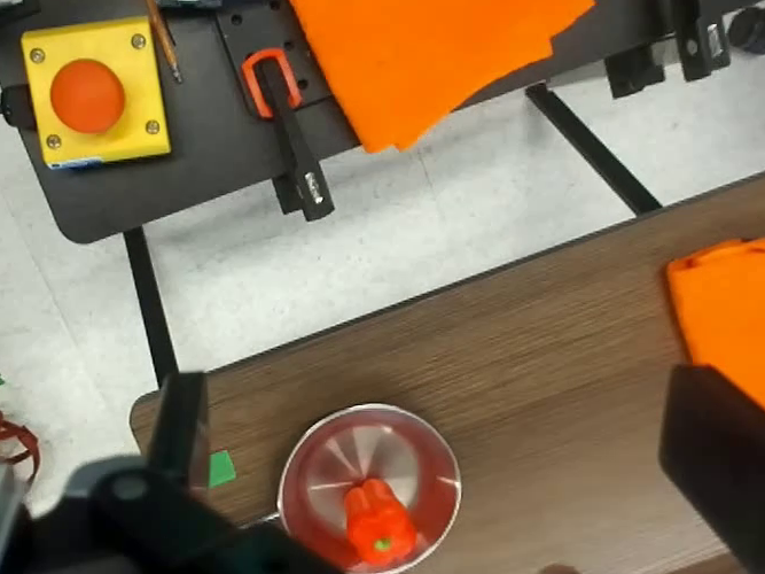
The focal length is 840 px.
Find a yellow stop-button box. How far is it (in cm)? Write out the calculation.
Pixel: (94, 93)
Edges: (84, 25), (106, 162)
Apparent span = √((106 − 84)² + (162 − 25)²) = 139 px
True span ≈ 8.0 cm
Distance = focal length × true span ÷ apparent span = 840 × 8.0 ÷ 139 = 48.3 cm
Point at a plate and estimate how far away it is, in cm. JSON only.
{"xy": [358, 450], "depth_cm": 65.1}
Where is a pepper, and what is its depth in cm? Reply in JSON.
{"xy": [380, 529], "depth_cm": 61.8}
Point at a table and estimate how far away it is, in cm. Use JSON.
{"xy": [552, 402], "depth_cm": 67.0}
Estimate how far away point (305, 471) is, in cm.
64.6
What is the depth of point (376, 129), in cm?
55.6
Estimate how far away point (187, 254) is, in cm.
132.6
